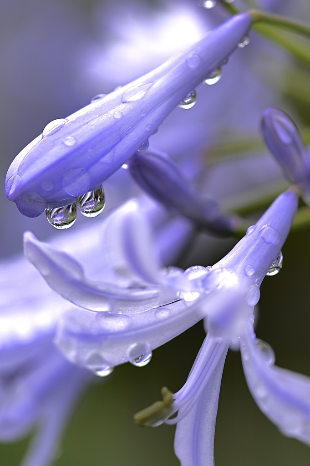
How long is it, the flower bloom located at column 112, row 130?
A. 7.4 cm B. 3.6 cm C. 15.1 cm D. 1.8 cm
B.
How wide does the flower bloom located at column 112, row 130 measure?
0.8 cm
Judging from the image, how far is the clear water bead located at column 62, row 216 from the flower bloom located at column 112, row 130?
1.2 cm
